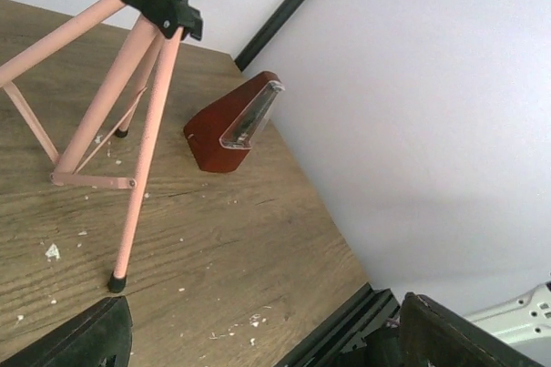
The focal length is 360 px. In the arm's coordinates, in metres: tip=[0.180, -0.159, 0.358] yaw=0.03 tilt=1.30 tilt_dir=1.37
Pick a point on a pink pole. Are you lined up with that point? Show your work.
Pink pole: at (70, 31)
Spot straight below the gripper: below the picture
Gap right in the picture ≈ -0.108 m
Gap up in the picture ≈ 0.250 m
Picture right, in the arm's axes = (cos(yaw), sin(yaw)) = (cos(0.03), sin(0.03)) = (1.000, 0.030)
Picture up, in the arm's axes = (-sin(yaw), cos(yaw)) = (-0.030, 1.000)
Move = gap right · picture right + gap up · picture up = -0.108 · (1.000, 0.030) + 0.250 · (-0.030, 1.000) = (-0.115, 0.247) m
Target = tip + move = (0.180, -0.159) + (-0.115, 0.247) = (0.065, 0.088) m
Distance to move = √((-0.115)² + 0.247²) = 0.272 m
Lined up (within 0.02 m)? 0.272 ≥ 0.02, so no
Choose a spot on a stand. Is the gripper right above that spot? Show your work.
Stand: at (167, 18)
Spot straight below the gripper: below the picture
Gap right in the picture ≈ -0.051 m
Gap up in the picture ≈ 0.248 m
Picture right, in the arm's axes = (cos(yaw), sin(yaw)) = (cos(0.03), sin(0.03)) = (1.000, 0.030)
Picture up, in the arm's axes = (-sin(yaw), cos(yaw)) = (-0.030, 1.000)
Move = gap right · picture right + gap up · picture up = -0.051 · (1.000, 0.030) + 0.248 · (-0.030, 1.000) = (-0.058, 0.246) m
Target = tip + move = (0.180, -0.159) + (-0.058, 0.246) = (0.122, 0.087) m
Distance to move = √((-0.058)² + 0.246²) = 0.253 m
Lined up (within 0.02 m)? 0.253 ≥ 0.02, so no
